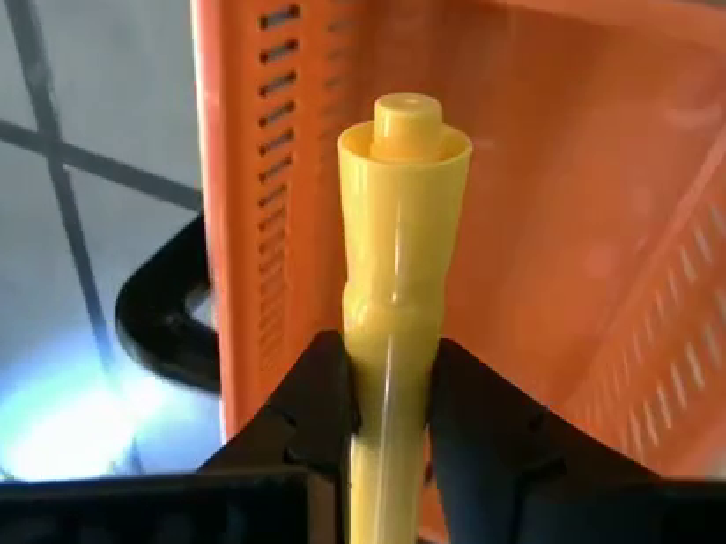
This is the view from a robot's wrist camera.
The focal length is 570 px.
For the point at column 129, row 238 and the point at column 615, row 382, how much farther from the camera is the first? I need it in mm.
1393 mm
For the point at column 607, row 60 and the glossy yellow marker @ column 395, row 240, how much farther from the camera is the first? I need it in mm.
47 mm
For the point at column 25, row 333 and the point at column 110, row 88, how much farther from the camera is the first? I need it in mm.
863 mm
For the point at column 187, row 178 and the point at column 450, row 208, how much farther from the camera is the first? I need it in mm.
1272 mm
